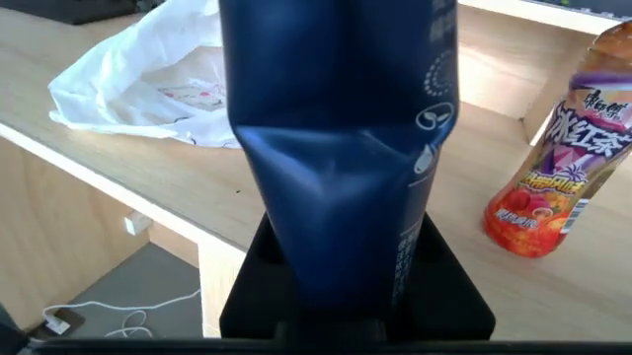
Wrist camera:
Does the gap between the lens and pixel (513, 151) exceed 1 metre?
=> Nope.
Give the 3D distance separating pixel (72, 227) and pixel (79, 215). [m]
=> 0.042 metres.
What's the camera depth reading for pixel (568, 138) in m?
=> 0.230 metres.
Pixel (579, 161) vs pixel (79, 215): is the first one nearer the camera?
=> Yep.
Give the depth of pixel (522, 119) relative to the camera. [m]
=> 0.554 metres.
